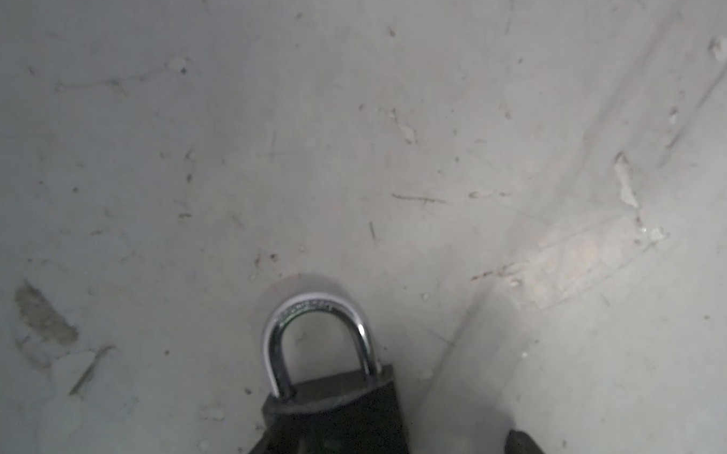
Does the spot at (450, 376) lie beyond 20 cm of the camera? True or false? false
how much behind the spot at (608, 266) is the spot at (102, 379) roughly 2.0 cm
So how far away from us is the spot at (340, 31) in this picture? roughly 8.2 cm
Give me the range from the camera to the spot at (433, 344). roughly 8.9 cm
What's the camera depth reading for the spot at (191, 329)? roughly 9.6 cm
